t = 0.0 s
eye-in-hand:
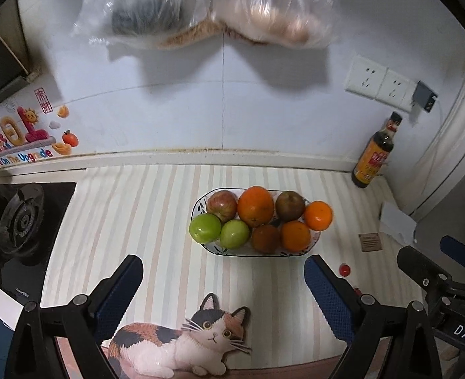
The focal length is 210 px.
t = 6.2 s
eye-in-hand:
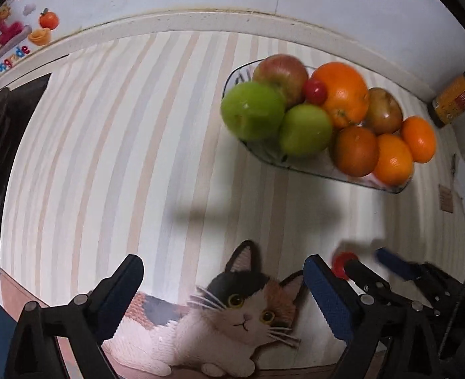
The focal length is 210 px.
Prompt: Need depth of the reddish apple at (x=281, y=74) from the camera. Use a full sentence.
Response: Along the camera's viewing axis, the reddish apple at (x=281, y=74) is 17.0 centimeters out.

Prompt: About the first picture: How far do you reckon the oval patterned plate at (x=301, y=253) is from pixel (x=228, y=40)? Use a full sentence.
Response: The distance from the oval patterned plate at (x=301, y=253) to pixel (x=228, y=40) is 41.3 centimeters.

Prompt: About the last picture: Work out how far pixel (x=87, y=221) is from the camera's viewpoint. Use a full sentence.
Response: Relative to the camera, pixel (x=87, y=221) sits at a depth of 19.0 centimeters.

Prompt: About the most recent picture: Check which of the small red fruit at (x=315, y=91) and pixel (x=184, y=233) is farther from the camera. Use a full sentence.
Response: Of the small red fruit at (x=315, y=91) and pixel (x=184, y=233), the more distant from the viewpoint is pixel (x=184, y=233).

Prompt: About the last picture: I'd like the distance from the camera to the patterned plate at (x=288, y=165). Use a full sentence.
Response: The scene depth at the patterned plate at (x=288, y=165) is 18.7 centimeters.

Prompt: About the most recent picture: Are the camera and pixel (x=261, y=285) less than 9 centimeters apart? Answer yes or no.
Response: no

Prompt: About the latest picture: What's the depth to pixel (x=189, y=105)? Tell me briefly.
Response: Along the camera's viewing axis, pixel (x=189, y=105) is 22.9 centimeters out.

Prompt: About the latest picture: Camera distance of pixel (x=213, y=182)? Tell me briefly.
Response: Pixel (x=213, y=182) lies at roughly 20.7 centimeters from the camera.

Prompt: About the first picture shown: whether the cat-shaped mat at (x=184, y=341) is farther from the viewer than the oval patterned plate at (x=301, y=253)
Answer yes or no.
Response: no

